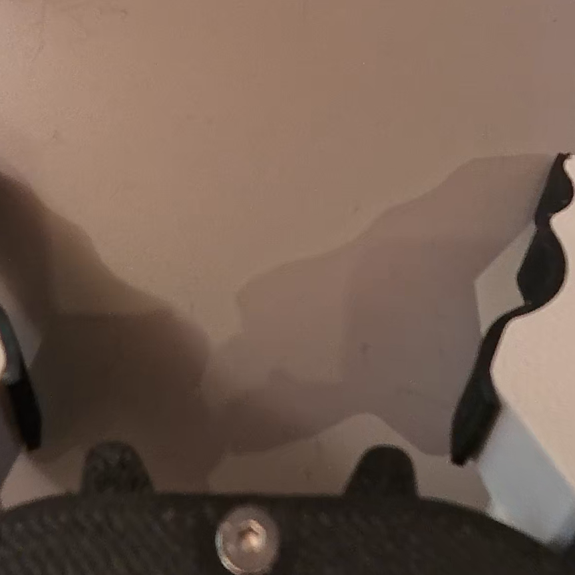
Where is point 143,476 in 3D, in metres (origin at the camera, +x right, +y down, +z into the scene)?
(-0.016, 0.019, 0.063)

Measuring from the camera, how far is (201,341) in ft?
0.45

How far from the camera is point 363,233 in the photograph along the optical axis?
14.0cm

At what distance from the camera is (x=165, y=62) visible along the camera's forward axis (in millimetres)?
133

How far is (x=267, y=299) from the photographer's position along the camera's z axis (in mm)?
139

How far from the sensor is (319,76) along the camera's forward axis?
13.7 centimetres

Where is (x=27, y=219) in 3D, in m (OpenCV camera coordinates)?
(-0.067, -0.019, 0.133)

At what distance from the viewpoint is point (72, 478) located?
137 mm

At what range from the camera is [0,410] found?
0.226 feet

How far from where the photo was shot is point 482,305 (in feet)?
0.47

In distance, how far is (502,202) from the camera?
0.466 ft

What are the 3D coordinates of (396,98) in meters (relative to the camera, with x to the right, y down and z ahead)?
(0.029, -0.052, 0.139)
